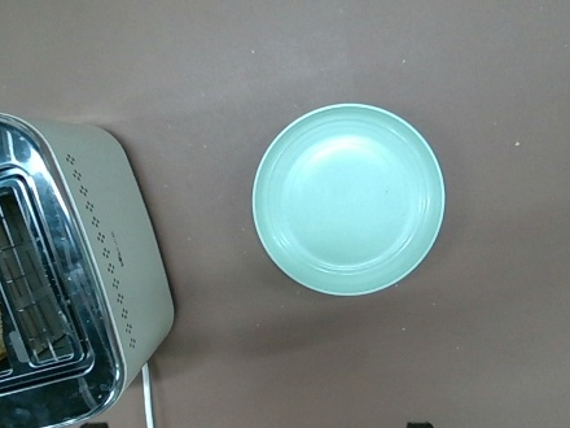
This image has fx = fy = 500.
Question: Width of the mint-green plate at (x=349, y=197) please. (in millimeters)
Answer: 200 millimeters

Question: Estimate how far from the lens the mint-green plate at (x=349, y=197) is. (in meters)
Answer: 0.538 meters

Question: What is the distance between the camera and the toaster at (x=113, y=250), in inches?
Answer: 16.7 inches

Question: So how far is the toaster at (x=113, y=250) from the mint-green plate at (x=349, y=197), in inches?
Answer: 9.7 inches

